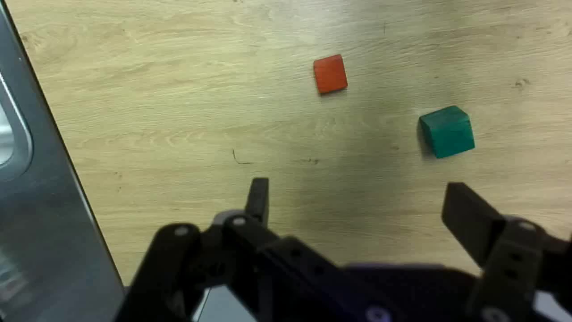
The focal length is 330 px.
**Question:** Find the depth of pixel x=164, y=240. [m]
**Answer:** about 0.103 meters

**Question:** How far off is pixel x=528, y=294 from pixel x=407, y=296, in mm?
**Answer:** about 27 millimeters

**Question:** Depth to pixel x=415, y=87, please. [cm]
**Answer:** about 45.9 centimeters

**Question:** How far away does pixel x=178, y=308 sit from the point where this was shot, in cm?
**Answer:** about 8.4 centimeters

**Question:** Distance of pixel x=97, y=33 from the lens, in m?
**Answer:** about 0.459 meters

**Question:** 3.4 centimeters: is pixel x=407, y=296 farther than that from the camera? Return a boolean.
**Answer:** true

